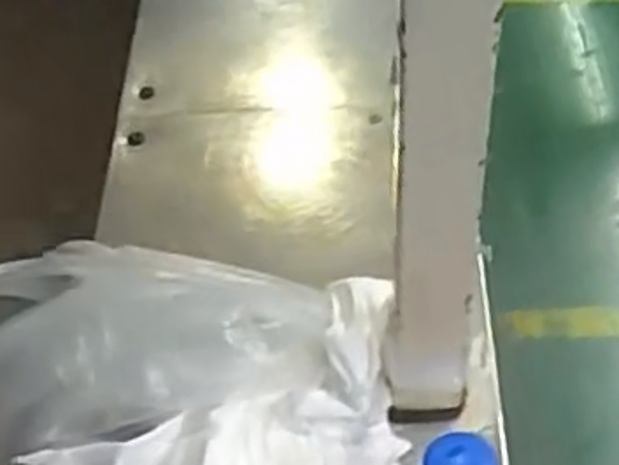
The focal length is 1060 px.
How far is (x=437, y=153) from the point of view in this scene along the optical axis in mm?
462

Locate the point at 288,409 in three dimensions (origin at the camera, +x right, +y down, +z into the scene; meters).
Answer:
(-0.012, 0.102, 0.611)

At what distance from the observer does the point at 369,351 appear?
60.2cm

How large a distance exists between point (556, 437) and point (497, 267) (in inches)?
5.73

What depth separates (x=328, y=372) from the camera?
615mm

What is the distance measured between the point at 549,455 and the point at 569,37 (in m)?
0.395

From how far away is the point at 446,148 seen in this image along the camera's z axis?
18.11 inches

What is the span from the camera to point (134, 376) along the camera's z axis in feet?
1.979

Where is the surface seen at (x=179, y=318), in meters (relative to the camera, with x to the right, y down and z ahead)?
(-0.070, 0.047, 0.585)

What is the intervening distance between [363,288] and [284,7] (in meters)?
0.361

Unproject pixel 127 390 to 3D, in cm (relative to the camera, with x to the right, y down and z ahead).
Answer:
(-10.2, 8.9, 61.0)

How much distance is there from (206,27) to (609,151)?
356mm

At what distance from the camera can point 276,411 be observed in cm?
61.4

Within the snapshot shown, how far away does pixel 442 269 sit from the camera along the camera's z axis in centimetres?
52.4

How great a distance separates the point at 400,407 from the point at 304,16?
39.3 cm

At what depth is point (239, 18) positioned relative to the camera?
90.8 cm

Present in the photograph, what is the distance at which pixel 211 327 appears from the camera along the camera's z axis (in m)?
0.578

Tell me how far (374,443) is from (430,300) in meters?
0.111
